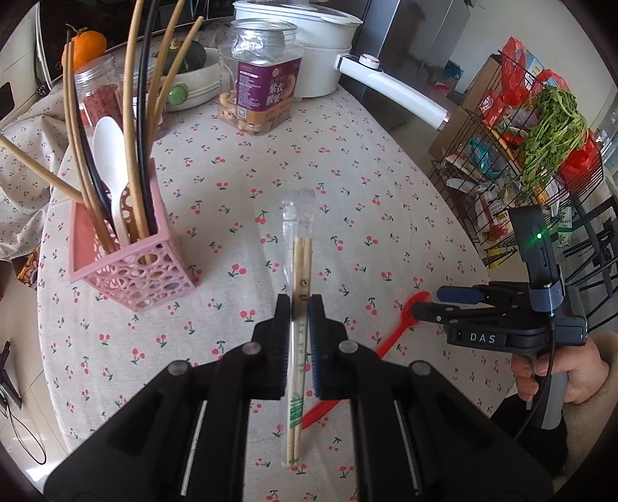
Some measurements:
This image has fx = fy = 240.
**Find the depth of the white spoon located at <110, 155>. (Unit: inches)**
Around 4.5 in.

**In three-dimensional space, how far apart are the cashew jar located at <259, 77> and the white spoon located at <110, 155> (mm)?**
Just about 197 mm.

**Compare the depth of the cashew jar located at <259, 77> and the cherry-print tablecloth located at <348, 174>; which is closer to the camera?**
The cashew jar, by the look of it.

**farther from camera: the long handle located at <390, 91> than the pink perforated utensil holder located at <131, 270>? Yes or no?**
Yes.

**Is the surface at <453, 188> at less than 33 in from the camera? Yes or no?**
Yes.

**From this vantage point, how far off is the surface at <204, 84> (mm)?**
Close to 289 mm.

